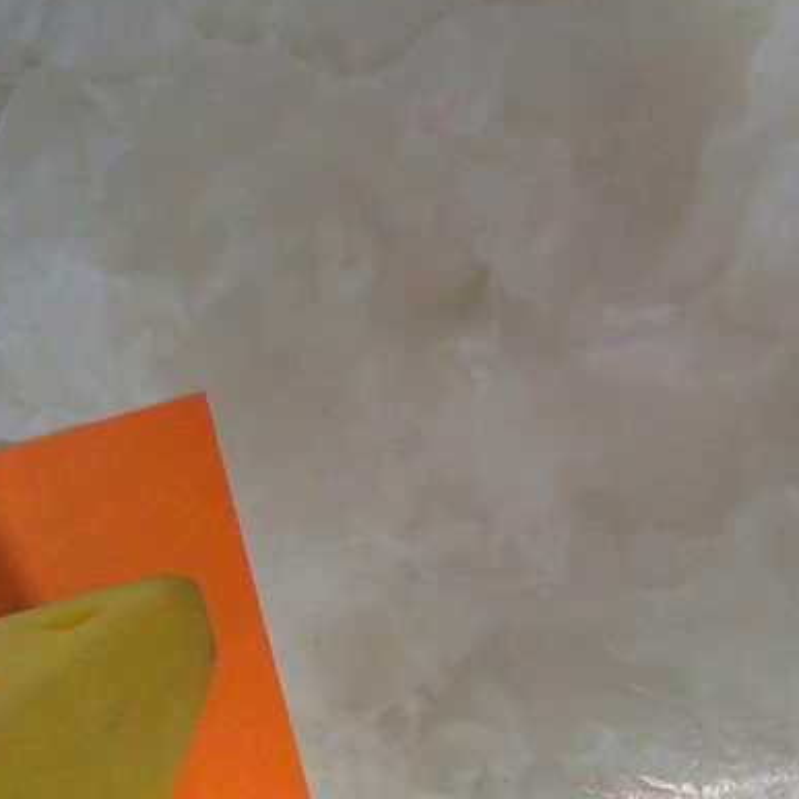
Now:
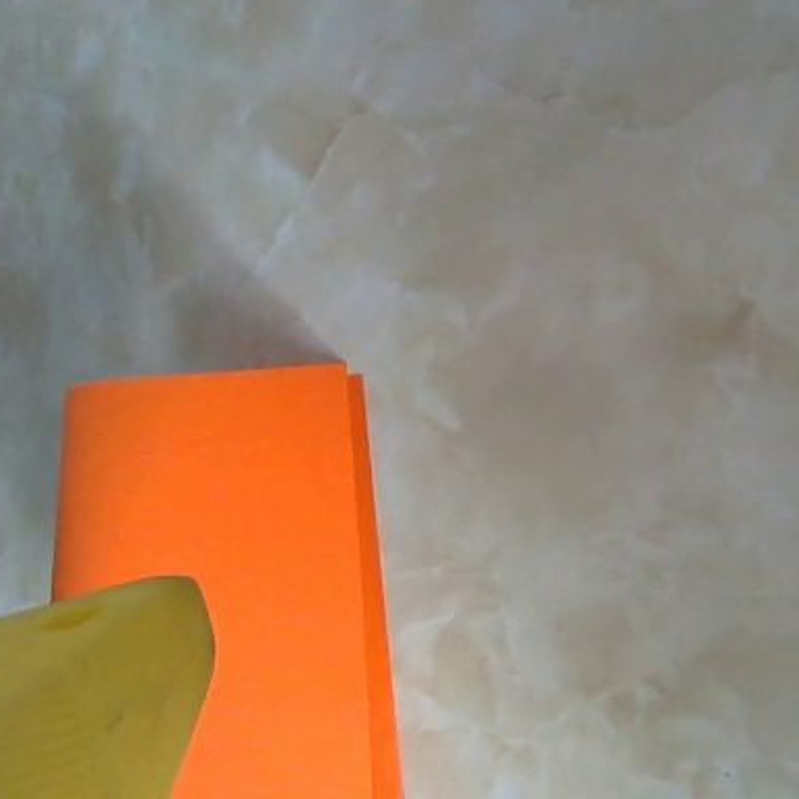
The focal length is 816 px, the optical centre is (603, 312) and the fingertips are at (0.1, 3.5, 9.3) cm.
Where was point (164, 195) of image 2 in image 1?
out of view
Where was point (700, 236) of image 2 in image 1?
[428, 194]
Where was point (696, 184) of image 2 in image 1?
[419, 135]
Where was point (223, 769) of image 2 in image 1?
out of view
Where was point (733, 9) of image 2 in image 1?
out of view
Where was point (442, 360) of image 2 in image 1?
[162, 354]
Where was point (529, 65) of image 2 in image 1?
[224, 1]
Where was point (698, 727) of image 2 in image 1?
[472, 734]
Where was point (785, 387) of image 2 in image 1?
[530, 358]
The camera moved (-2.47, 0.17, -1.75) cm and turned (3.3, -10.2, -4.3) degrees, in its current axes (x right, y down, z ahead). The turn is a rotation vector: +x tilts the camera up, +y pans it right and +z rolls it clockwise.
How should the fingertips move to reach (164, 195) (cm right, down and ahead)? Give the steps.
In image 1: out of view, so can't triangulate
Estimated depth ≈ 28.6 cm
Right of the camera ≈ -15.6 cm
Down from the camera ≈ -4.2 cm
From the fingertips = (right, down, depth) - fingertips = (-15.6, -4.2, 28.6) - (0.1, 3.5, 9.3) = (-15.7, -7.7, 19.3) cm
Between the fingers? no
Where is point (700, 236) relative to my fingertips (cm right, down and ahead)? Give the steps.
In image 1: (428, 194)
Lens distortion: small
With the camera's turn undone = (428, 194) rotated by (-3.3, 10.2, 4.3) degrees = (584, 237)
Shift in x = 584 - 700 = -116 px
Pixels from centre = 584 - 603 = -19 px
Depth = (focal length · move right - pixels from centre · move ahead) / shift = (816 · (-2.47) - (-19) · (-1.75)) / (-116) = (-2015.52 - 33.25) / (-116) = -2048.77 / (-116) = 17.7 cm
Right of the camera = (x - centre x) · depth / focal length = (700 - 603) · 17.7 / 816 = 2.1 cm
Down from the camera = (y - centre y) · depth / focal length = (236 - 312) · 17.7 / 816 = -1.6 cm
From the fingertips = (right, down, depth) - fingertips = (2.1, -1.6, 17.7) - (0.1, 3.5, 9.3) = (2.0, -5.1, 8.4) cm
Between the fingers? no
